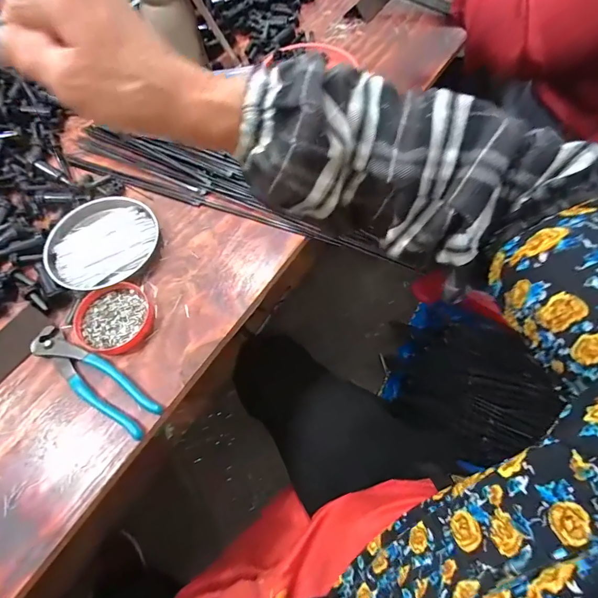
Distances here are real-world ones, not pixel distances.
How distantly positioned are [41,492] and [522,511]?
1.296ft

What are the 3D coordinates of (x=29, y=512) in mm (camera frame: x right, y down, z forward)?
(-248, 196, 342)

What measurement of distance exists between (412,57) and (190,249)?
1.612 ft

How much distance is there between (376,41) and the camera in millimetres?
643

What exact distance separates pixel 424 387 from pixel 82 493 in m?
0.933

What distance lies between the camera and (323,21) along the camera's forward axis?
680 millimetres

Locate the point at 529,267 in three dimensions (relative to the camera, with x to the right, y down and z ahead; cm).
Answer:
(12.4, -1.7, 20.0)

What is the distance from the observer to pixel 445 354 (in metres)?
1.064

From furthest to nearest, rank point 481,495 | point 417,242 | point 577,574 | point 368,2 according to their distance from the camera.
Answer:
1. point 368,2
2. point 417,242
3. point 481,495
4. point 577,574

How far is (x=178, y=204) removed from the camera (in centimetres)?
49.4

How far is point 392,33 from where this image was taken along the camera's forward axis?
648 mm

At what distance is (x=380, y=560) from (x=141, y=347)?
0.301 metres

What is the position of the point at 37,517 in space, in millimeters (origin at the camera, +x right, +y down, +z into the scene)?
(-239, 200, 340)

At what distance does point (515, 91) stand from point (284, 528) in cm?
88.4

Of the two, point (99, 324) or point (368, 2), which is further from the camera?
point (368, 2)

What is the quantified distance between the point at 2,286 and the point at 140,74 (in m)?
0.363

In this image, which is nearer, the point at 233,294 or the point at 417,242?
the point at 417,242

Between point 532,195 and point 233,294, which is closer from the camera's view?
point 532,195

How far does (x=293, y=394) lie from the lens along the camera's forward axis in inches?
23.70

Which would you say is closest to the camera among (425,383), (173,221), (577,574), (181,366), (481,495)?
(577,574)

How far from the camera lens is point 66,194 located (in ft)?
1.621

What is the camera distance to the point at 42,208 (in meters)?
0.498

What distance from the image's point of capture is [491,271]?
0.758 feet
